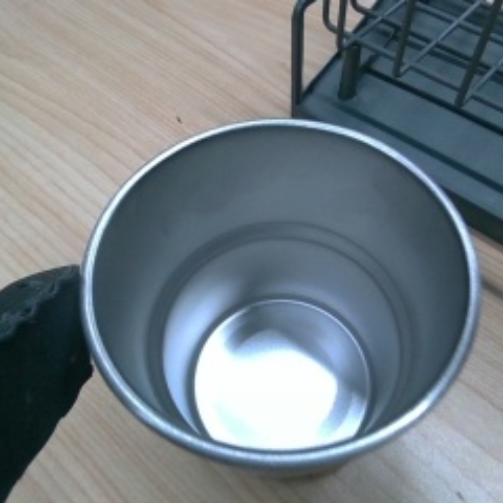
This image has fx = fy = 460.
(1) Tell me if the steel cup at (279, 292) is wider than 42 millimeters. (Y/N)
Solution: Y
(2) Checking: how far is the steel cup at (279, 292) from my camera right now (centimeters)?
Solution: 15.6
